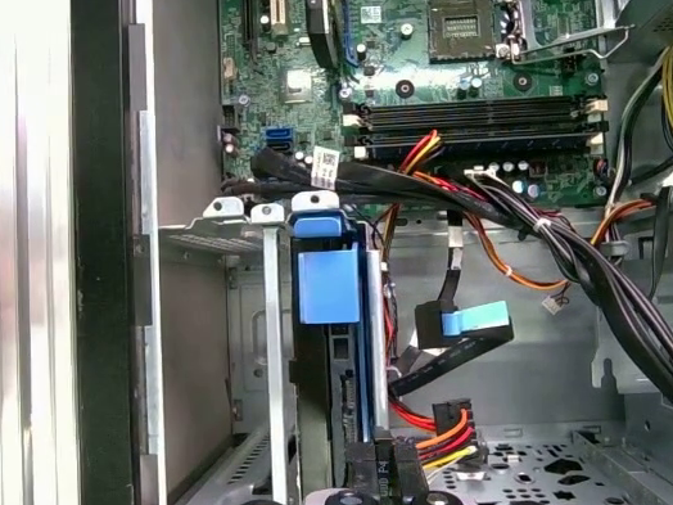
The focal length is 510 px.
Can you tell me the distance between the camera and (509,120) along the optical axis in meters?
0.316

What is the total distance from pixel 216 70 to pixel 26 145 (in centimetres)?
15.4

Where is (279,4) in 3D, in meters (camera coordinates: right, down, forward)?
(-0.036, -0.157, 0.325)

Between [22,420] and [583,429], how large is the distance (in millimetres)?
382

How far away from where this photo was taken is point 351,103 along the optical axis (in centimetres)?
31.2

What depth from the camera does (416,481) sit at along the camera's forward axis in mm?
122

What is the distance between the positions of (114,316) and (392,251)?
202 mm

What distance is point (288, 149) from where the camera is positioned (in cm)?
32.7

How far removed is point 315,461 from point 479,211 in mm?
151

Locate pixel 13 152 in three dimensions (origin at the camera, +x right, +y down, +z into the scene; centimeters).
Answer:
(-23.0, -7.1, 36.9)

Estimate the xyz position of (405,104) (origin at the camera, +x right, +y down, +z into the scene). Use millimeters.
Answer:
(44, -95, 328)

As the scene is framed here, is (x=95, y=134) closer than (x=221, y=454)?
Yes

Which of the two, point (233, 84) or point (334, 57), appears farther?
point (233, 84)

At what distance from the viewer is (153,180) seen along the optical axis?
18.2 cm

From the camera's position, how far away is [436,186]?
25.5 cm

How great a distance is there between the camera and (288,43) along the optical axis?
1.106 feet

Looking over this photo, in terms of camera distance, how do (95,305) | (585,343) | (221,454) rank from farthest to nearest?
(585,343)
(221,454)
(95,305)

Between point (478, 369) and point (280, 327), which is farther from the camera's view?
point (478, 369)

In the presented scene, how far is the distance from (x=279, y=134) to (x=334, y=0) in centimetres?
8.9

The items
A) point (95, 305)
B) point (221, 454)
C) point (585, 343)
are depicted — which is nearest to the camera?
point (95, 305)

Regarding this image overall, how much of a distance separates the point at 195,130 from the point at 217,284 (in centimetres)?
9.5

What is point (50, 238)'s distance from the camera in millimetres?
363

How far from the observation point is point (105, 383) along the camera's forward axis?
6.80 inches
